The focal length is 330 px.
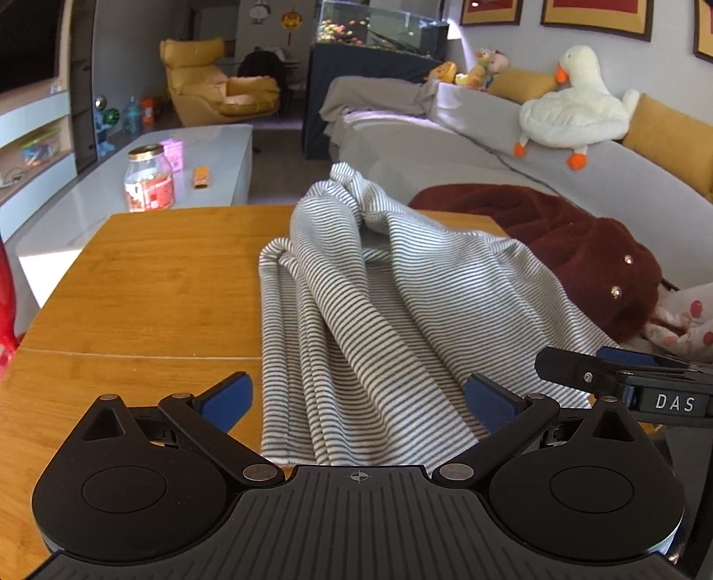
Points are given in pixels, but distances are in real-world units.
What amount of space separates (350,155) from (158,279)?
126.8 centimetres

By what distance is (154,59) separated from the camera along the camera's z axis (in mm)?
2938

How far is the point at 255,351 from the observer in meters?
0.241

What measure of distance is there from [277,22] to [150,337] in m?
6.149

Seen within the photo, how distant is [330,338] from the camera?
228mm

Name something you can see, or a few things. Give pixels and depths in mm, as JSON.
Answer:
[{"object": "striped garment", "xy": [383, 321], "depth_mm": 203}]

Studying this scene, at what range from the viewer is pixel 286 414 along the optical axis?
0.616 ft

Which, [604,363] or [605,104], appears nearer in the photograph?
[604,363]

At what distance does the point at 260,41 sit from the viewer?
4.255 m

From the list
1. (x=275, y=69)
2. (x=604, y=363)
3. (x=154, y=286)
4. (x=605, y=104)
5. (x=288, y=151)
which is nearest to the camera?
(x=604, y=363)

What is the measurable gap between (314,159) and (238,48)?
409.9 cm

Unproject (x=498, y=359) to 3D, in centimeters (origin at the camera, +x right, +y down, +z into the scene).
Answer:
(10.8, 4.9, 23.8)

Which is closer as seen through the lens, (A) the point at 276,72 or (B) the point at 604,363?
(B) the point at 604,363

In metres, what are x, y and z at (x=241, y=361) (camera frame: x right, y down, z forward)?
(-0.085, 0.048, 0.231)

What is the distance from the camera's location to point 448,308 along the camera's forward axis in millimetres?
273

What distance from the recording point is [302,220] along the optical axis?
0.295m

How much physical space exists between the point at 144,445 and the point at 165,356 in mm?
187

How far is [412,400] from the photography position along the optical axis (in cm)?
17.5
